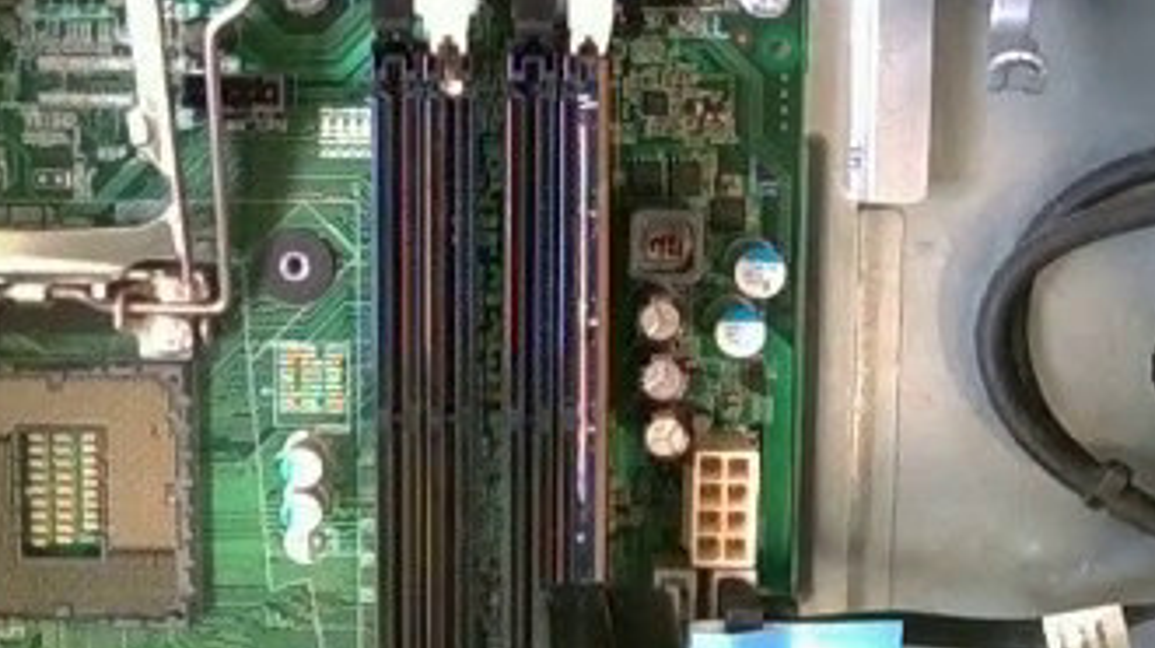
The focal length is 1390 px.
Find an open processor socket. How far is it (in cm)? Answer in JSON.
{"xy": [61, 506], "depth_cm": 22.2}
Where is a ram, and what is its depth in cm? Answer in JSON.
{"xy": [582, 331], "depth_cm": 21.0}
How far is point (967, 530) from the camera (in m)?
0.24
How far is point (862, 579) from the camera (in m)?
0.24
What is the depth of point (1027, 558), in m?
0.24
